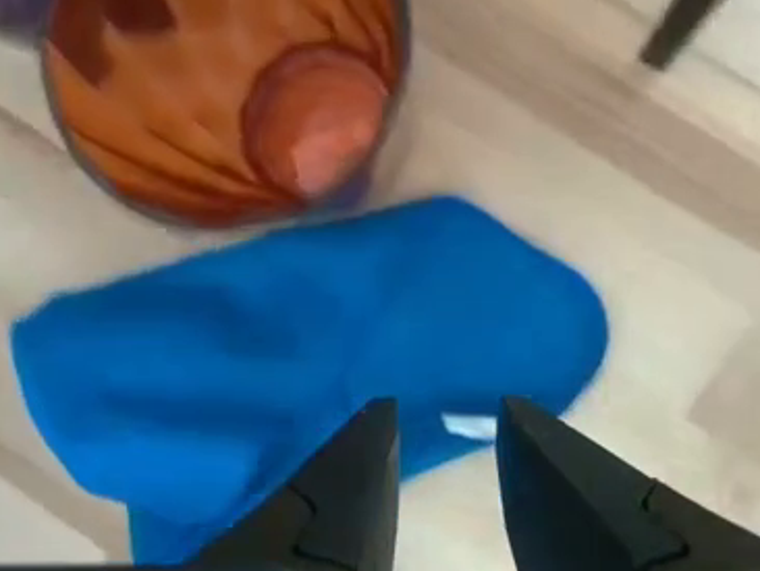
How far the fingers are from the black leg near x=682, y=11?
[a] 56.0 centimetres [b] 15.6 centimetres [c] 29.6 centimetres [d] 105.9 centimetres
[b] 15.6 centimetres
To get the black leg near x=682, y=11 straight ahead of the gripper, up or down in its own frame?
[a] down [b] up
[b] up
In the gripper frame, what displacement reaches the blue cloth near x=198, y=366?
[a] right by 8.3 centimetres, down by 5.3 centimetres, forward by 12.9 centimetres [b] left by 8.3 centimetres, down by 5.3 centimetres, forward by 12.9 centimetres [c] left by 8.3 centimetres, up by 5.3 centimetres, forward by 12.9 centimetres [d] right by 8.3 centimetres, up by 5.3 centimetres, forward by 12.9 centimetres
[b] left by 8.3 centimetres, down by 5.3 centimetres, forward by 12.9 centimetres
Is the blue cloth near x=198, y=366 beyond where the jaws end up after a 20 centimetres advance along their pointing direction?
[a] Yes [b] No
[b] No
